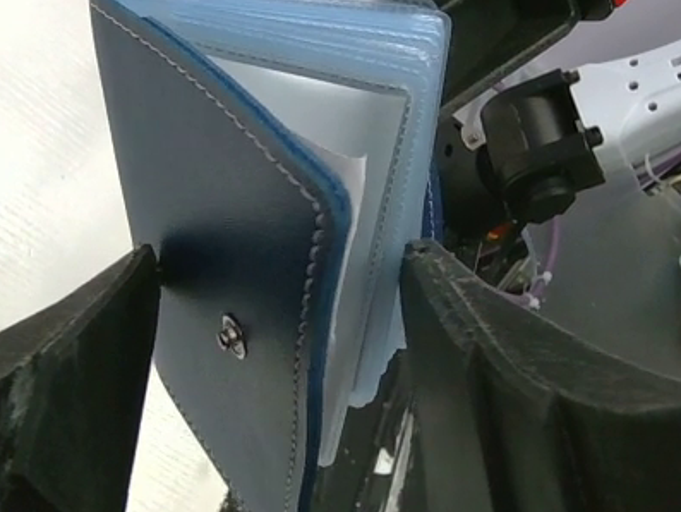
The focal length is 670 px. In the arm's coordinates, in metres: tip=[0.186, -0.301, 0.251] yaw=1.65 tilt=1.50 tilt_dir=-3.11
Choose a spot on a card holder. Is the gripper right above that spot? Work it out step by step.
Card holder: at (273, 342)
Where the gripper would land: (31, 454)
Offset right in the picture ≈ -0.011 m (measured parallel to the ground, though from here the point appears right of the landing spot)
Offset up in the picture ≈ -0.027 m (measured parallel to the ground, though from here the point appears above the landing spot)
Picture right, in the arm's axes = (cos(yaw), sin(yaw)) = (cos(1.65), sin(1.65)) = (-0.079, 0.997)
Picture up, in the arm's axes = (-sin(yaw), cos(yaw)) = (-0.997, -0.079)
Move = offset right * picture right + offset up * picture up = -0.011 * (-0.079, 0.997) + (-0.027) * (-0.997, -0.079) = (0.028, -0.009) m
Goal = tip + move = (0.186, -0.301) + (0.028, -0.009) = (0.214, -0.310) m
Length of the move = sqrt(0.028^2 + (-0.009)^2) = 0.029 m
Lined up (within 0.02 m)? 0.029 >= 0.02, so no
